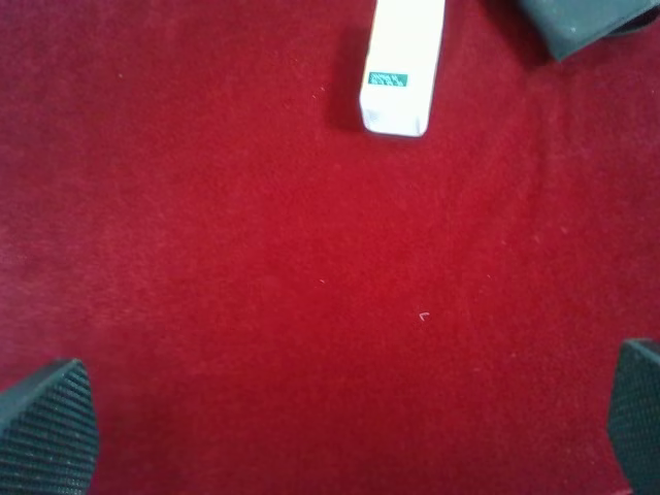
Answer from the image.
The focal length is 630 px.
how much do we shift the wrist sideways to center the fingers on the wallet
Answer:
right 5.7 inches
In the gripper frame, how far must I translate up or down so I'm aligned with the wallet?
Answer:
up 1.7 inches
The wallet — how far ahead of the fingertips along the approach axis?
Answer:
roughly 12.1 inches
